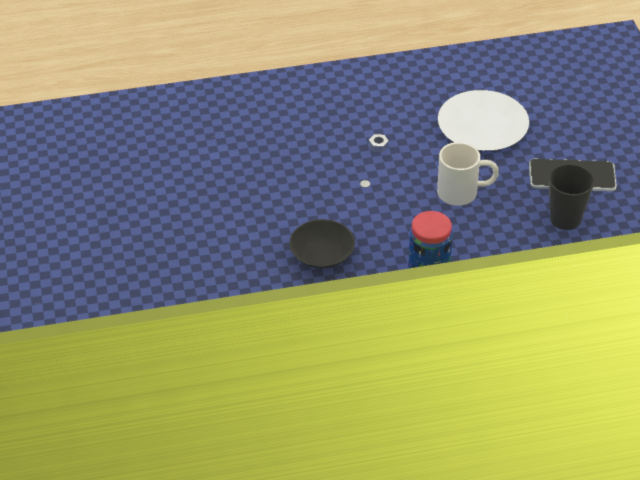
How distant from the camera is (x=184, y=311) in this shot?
6.235ft

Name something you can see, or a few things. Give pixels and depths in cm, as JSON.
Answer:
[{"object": "bowl", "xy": [322, 243], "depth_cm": 272.5}, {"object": "nut", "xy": [378, 140], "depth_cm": 291.2}]

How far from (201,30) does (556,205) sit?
7.080ft

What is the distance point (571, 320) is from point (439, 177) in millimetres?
766

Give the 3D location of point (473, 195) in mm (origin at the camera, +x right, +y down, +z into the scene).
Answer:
(284, -82, 2795)

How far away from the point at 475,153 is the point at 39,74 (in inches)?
81.84

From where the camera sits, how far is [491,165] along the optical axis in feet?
9.066

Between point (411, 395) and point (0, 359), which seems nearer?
point (0, 359)

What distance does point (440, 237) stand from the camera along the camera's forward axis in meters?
2.556

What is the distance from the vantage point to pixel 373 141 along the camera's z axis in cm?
289.5

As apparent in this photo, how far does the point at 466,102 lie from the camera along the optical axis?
9.778 ft

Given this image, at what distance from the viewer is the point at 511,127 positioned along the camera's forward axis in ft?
9.627

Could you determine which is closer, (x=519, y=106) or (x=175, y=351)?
(x=175, y=351)

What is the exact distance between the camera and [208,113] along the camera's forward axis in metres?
2.983

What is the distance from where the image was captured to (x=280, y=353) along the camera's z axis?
1.985m

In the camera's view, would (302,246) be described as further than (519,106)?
No

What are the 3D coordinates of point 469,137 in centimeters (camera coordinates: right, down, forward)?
(28.9, -19.8, 291.9)

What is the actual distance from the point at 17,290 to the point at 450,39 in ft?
7.383
